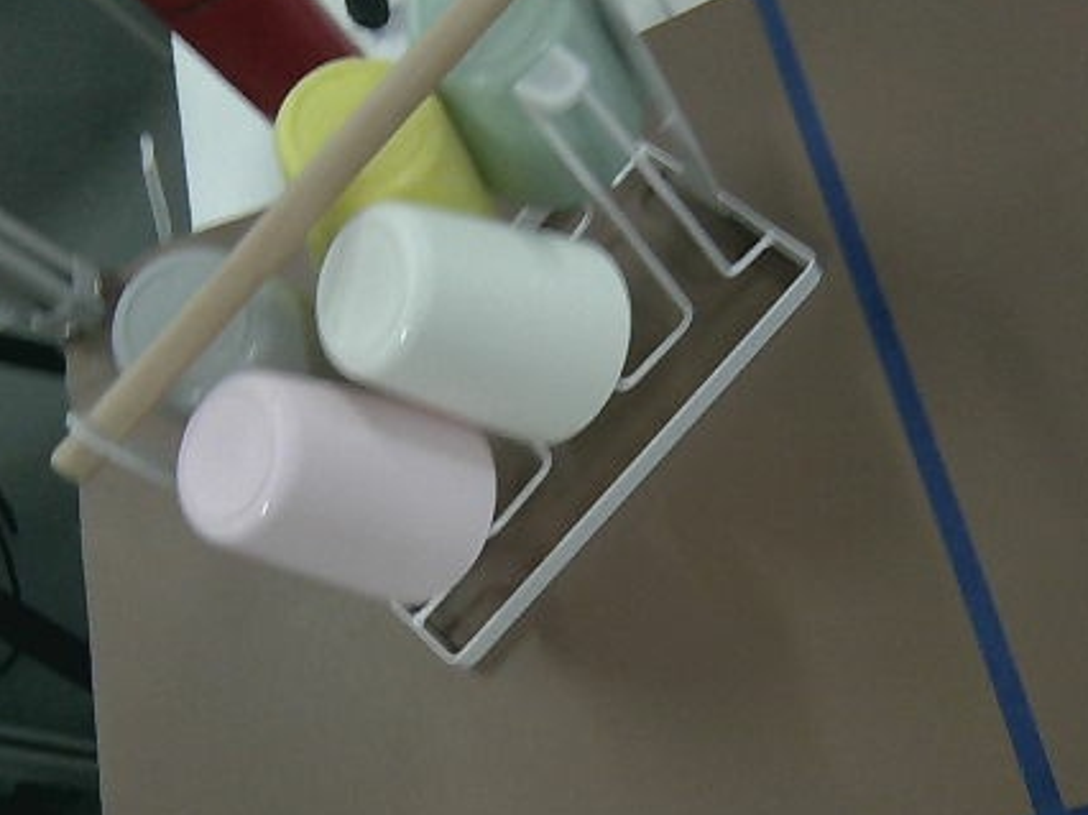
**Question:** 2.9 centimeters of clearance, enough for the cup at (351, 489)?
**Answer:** nope

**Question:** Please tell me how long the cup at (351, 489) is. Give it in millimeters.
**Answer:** ~100 millimeters

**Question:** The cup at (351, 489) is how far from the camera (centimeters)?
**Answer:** ~36.4 centimeters

